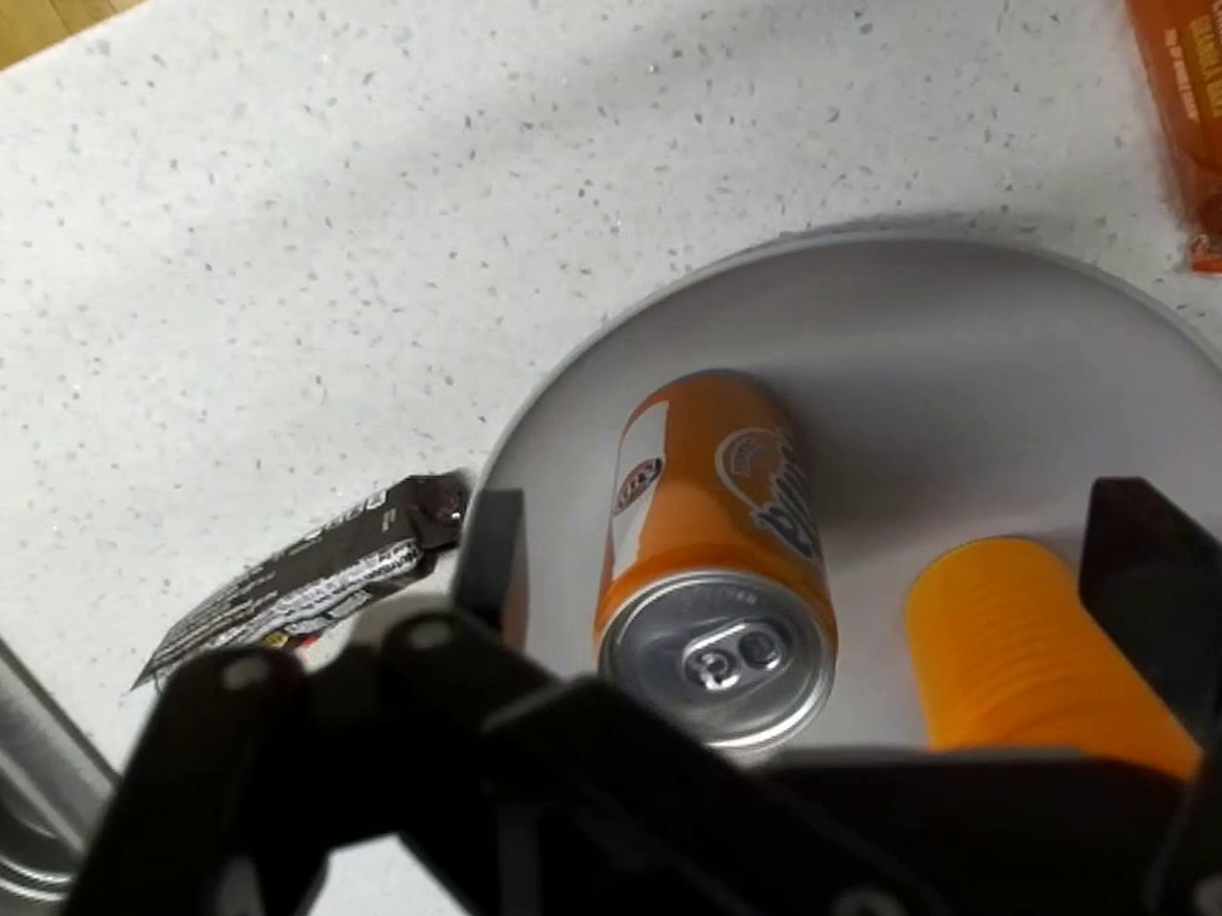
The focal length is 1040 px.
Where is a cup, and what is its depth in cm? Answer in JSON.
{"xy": [1029, 663], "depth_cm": 28.1}
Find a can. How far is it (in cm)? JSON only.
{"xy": [715, 534], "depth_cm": 23.7}
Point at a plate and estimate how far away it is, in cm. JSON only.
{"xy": [1014, 392], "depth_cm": 31.4}
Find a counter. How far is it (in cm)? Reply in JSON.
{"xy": [188, 264], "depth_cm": 31.1}
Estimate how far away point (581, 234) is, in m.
0.301
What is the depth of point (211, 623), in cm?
34.7
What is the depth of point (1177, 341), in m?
0.301
